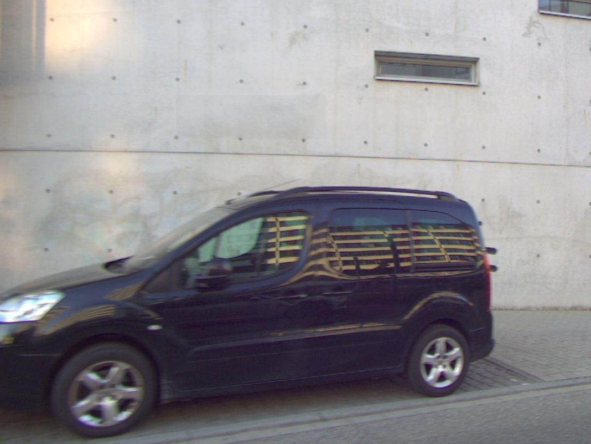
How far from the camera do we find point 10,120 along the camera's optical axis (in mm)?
11036

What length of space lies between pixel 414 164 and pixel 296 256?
248 inches

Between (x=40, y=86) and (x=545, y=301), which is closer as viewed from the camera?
(x=545, y=301)

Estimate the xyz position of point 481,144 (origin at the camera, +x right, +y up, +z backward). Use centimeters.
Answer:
(364, 147, -1027)

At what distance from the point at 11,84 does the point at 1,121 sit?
2.27 ft

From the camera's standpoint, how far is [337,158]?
33.7ft

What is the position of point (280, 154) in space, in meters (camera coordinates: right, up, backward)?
(-0.24, 1.20, -10.36)

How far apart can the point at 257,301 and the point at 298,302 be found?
1.05 feet

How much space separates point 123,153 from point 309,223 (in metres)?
7.19

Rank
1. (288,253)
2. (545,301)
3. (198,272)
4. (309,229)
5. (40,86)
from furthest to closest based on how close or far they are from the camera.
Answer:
(40,86) > (545,301) > (288,253) > (309,229) > (198,272)

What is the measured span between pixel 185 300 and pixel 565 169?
29.3 ft

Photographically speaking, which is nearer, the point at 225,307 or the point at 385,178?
the point at 225,307

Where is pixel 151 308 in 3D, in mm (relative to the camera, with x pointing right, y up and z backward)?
(-1002, -593, -4103)

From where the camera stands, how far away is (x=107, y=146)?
35.1ft

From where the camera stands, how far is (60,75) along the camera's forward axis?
10.9m

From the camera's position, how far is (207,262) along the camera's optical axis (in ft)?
13.7

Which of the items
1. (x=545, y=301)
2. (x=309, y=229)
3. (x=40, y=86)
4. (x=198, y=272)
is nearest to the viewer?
(x=198, y=272)

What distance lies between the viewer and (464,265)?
15.7ft

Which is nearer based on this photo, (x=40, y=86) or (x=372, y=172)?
(x=372, y=172)

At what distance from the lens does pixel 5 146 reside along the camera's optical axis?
11.1 meters

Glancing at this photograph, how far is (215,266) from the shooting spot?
4226 millimetres

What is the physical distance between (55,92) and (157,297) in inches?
314

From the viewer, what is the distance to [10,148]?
1105 centimetres
